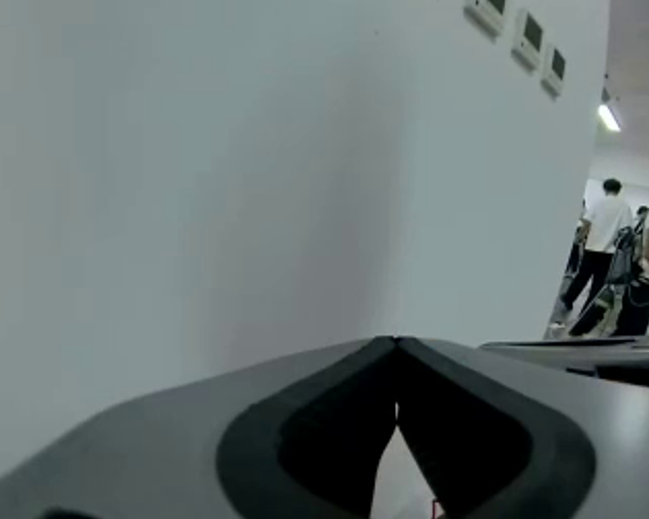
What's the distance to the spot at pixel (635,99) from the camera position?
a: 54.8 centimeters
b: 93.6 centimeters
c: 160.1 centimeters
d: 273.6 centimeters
d: 273.6 centimeters
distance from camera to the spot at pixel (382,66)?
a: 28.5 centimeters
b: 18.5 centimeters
a: 28.5 centimeters
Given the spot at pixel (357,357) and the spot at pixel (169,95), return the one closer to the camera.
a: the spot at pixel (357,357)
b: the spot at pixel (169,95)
a: the spot at pixel (357,357)
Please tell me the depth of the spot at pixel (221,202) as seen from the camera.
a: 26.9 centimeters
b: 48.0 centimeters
a: 26.9 centimeters
